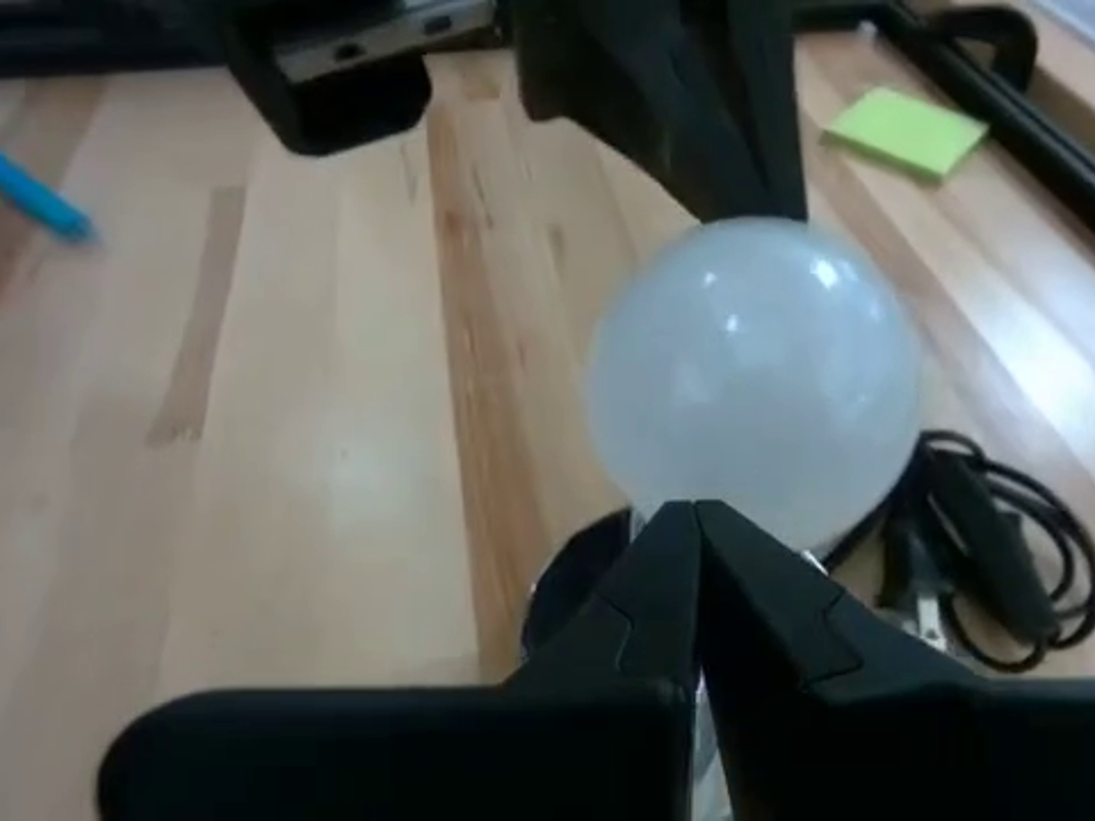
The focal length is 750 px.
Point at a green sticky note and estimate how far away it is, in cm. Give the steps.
Pixel: (897, 126)
Endpoints: (850, 109), (965, 153)
Size in the image = sqrt((965 - 850)^2 + (153 - 109)^2) = 123 px
Real size ≈ 7.3 cm
Distance from the camera = focal length * real size / size in the image = 750 * 7.3 / 123 = 44.5 cm
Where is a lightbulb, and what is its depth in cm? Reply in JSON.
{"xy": [753, 350], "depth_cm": 12.6}
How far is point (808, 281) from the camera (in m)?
0.132
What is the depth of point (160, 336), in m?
0.302
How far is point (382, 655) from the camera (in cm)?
22.2
